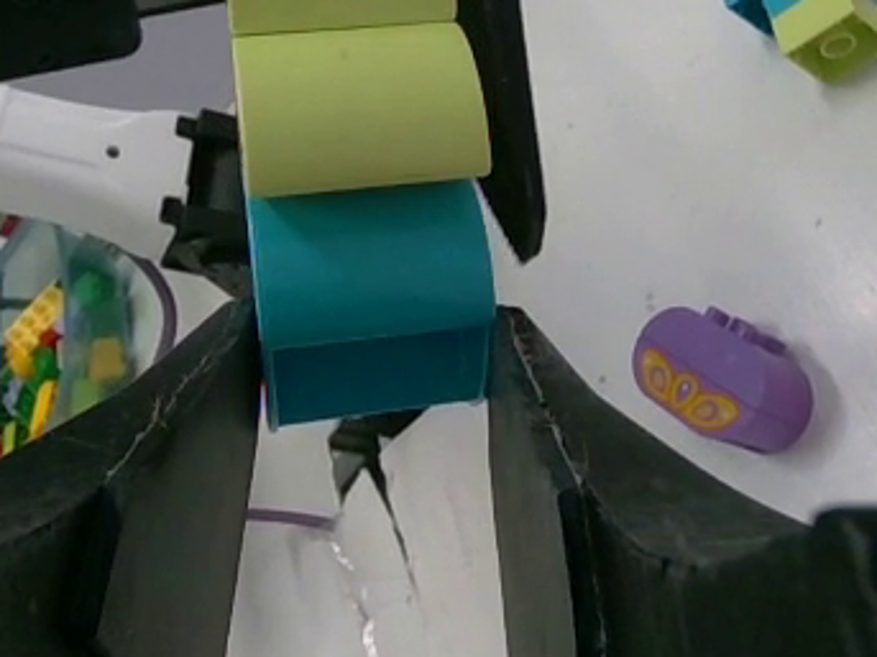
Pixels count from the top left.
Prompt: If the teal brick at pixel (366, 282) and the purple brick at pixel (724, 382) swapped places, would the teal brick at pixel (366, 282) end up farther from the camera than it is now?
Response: Yes

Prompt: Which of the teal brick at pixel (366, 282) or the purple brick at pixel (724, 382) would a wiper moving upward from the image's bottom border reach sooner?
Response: The purple brick

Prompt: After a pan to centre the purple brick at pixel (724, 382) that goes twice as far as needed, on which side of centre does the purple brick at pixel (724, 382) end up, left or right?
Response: Left

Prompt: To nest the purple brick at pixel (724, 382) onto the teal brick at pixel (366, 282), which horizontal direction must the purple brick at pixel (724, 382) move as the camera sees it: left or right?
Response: Left

